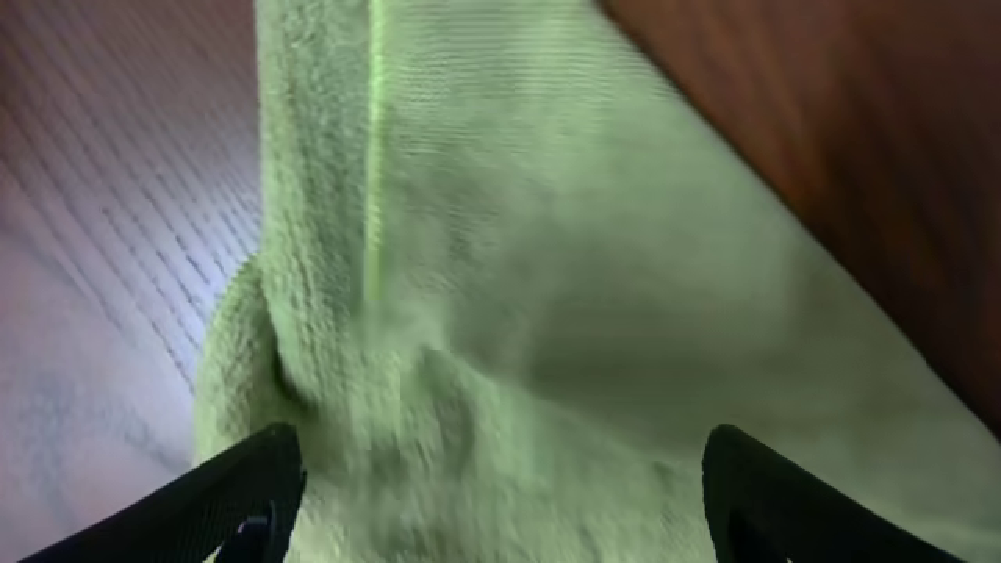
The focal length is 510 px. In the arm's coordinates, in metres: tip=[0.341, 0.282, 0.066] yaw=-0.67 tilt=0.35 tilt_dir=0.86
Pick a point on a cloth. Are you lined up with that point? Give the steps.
Cloth: at (516, 297)
Going straight down, the gripper lands at: (493, 364)
Gap right in the image ≈ 0.008 m
Gap up in the image ≈ 0.023 m
Image right, in the arm's axes = (cos(yaw), sin(yaw)) = (cos(-0.67), sin(-0.67)) = (0.784, -0.621)
Image up, in the arm's axes = (-sin(yaw), cos(yaw)) = (0.621, 0.784)
Move = gap right · image right + gap up · image up = 0.008 · (0.784, -0.621) + 0.023 · (0.621, 0.784) = (0.021, 0.013) m
Goal = tip + move = (0.341, 0.282) + (0.021, 0.013) = (0.362, 0.295) m
Length of the move = √(0.021² + 0.013²) = 0.025 m
Lined up (within 0.02 m)? 0.025 ≥ 0.02, so no
